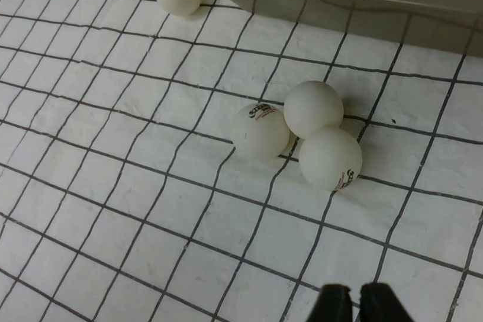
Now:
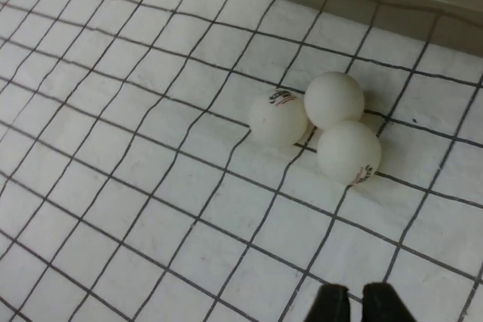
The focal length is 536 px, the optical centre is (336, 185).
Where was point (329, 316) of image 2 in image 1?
on the gripper
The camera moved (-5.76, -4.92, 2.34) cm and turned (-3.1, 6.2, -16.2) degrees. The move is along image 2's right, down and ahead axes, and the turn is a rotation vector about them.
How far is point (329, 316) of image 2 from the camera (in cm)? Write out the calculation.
Same point in image 1: it moves with the camera, so can't triangulate
Depth: about 9.8 cm
